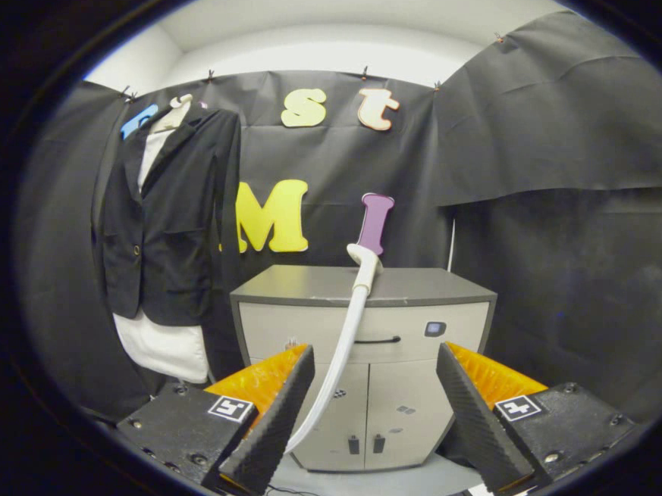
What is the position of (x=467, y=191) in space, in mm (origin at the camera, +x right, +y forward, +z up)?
(436, 689, 217)

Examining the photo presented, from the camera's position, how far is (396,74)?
864mm

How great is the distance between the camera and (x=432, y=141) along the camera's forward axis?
905 millimetres

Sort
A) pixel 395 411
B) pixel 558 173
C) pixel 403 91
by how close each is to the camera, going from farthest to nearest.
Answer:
pixel 403 91 > pixel 395 411 > pixel 558 173

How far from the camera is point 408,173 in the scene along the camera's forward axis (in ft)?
3.097

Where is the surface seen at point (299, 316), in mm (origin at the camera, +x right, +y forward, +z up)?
(-61, 420, -138)

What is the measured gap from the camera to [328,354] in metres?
0.423

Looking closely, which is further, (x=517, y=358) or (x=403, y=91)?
(x=403, y=91)

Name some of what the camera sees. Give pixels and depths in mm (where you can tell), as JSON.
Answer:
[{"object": "grey cabinet", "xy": [364, 332]}, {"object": "white shirt", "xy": [164, 347]}, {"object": "white steamer wand", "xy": [362, 268], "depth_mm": 489}, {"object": "black jacket", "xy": [167, 226]}]

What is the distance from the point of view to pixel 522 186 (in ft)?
1.439

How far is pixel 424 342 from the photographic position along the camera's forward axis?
42.4cm

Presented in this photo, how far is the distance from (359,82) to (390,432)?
5.209 ft

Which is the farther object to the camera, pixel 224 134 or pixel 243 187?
pixel 243 187

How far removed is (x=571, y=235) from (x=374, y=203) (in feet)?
2.375

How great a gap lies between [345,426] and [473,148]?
1.028 m

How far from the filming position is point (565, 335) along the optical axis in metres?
0.332

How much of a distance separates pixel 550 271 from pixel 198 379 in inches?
37.25

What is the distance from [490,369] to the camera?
90 mm
